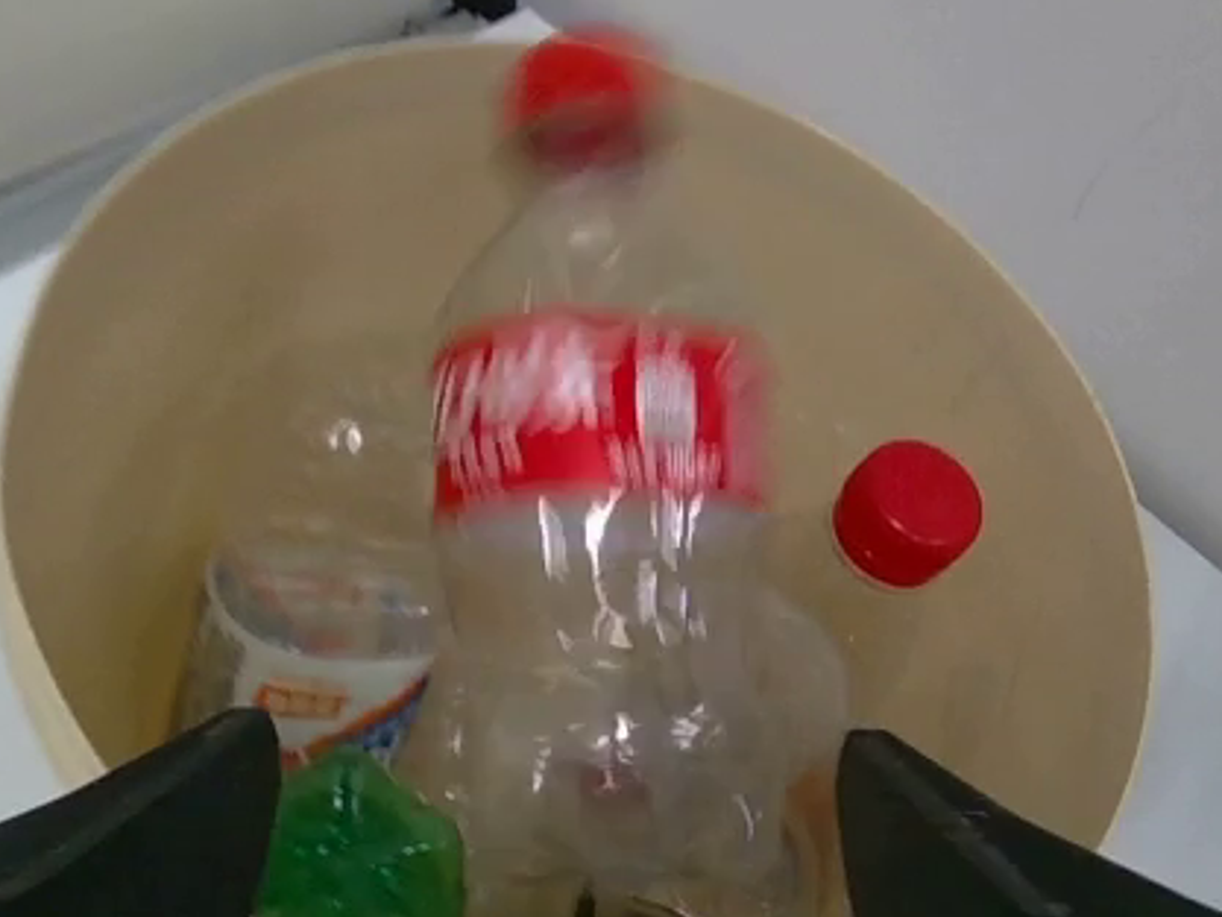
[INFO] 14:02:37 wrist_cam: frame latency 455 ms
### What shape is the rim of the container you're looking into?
Round, roughly oval from this angle

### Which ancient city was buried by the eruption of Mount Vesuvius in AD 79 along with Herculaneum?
Pompeii was buried along with Herculaneum in that eruption.

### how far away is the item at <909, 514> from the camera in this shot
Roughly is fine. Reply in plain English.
The distance from the camera to the item at <909, 514> is 259 mm.

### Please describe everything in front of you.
I'm looking down into a round beige container with clear plastic bottles and a shiny green object inside. A clear bottle with a red band and red top is blurred between my two dark gripper fingers, and a loose red cap lies to the right. Pale surfaces surround the container.

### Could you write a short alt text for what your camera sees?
A gripper's dark fingers reach around a blurry clear plastic bottle in a beige round container.

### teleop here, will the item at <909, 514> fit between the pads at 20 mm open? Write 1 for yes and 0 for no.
0

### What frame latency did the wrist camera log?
The wrist camera logged a frame latency of 455 ms.

